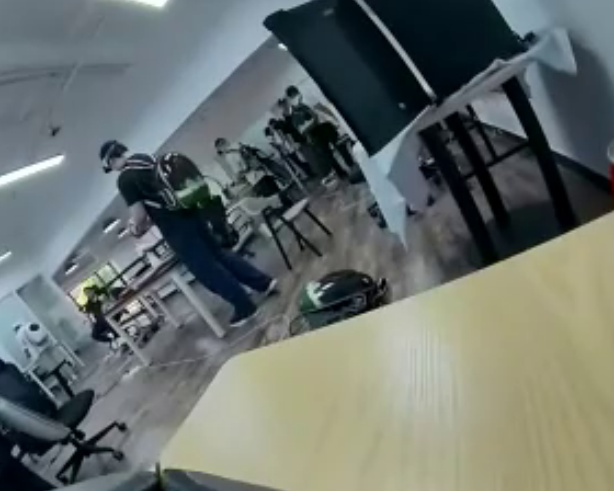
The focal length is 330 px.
I'd like to know the distance between point (16, 147) and point (382, 82).
Options: 5.20 m | 7.95 m
5.20 m
Calculate the distance from point (132, 371) to point (292, 31).
Options: 3.49 m | 6.53 m
3.49 m
What's the camera depth reading for point (382, 82)?
Options: 0.35 m | 0.61 m | 1.82 m | 1.06 m
1.06 m
